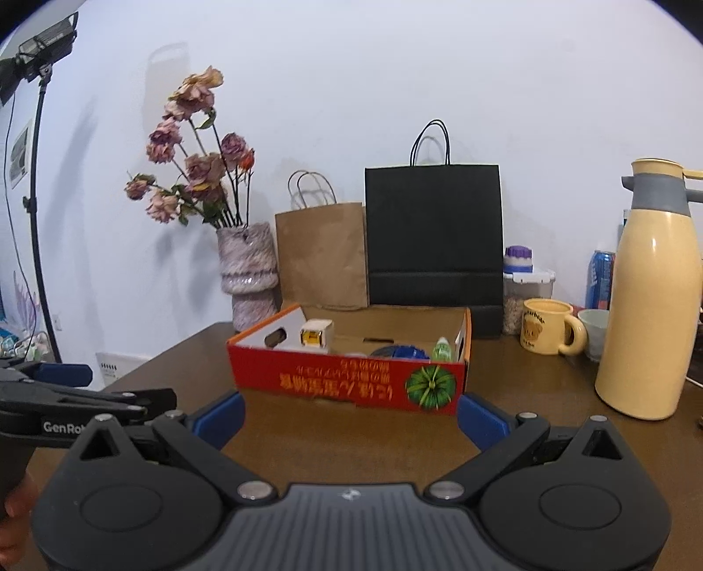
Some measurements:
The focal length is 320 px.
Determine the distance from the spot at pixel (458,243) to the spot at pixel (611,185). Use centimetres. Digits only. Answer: 44.6
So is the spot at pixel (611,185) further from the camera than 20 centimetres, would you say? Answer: yes
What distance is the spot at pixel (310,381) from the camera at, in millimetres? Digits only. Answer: 416
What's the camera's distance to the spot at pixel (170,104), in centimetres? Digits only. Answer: 48.5
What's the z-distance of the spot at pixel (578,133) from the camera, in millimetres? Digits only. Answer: 520
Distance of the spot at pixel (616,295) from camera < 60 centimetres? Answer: yes
